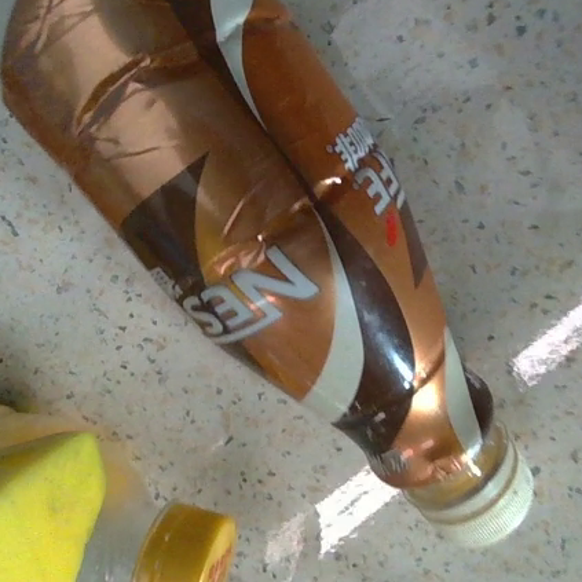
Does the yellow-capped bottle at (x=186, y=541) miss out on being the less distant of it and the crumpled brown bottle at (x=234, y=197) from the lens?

yes

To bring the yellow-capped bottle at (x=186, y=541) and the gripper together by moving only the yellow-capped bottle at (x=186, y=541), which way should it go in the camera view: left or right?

right

